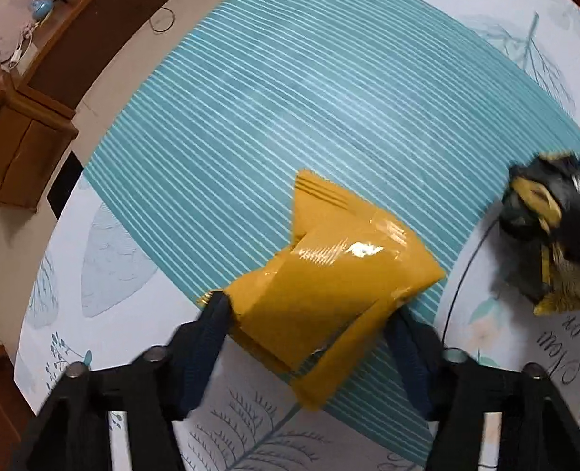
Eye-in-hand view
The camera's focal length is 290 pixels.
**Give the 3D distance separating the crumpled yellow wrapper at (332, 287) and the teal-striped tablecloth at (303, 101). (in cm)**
8.9 cm.

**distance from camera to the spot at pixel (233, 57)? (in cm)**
14.0 cm.

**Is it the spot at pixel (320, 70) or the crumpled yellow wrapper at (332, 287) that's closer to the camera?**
The crumpled yellow wrapper at (332, 287).

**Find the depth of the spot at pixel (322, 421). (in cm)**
12.3 cm.

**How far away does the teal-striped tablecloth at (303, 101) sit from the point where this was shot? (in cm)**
13.2 cm.

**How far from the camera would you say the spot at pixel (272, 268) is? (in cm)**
11.2 cm.

